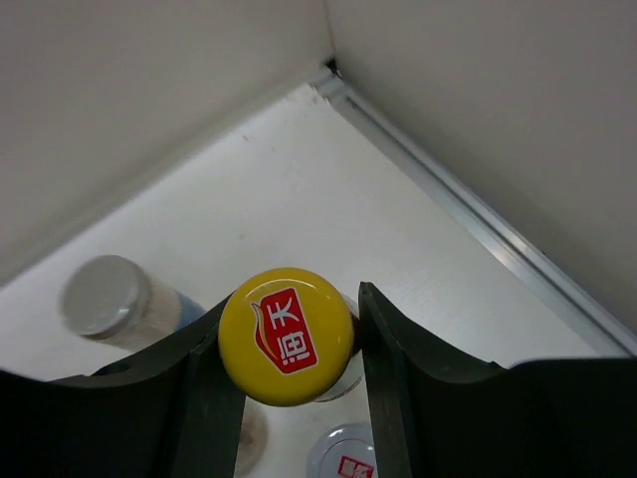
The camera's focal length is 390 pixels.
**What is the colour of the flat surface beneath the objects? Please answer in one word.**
White

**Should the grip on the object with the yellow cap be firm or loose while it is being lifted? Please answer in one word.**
Firm

**Which would the camera see as farther away: the spot at (617, 274) or the yellow-capped bottle at pixel (287, 336)?**
It's the spot at (617, 274).

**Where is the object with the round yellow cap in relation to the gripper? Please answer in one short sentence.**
It is between the two black gripper fingers.

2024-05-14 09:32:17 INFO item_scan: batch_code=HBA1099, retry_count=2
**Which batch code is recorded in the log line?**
Batch code HBA1099

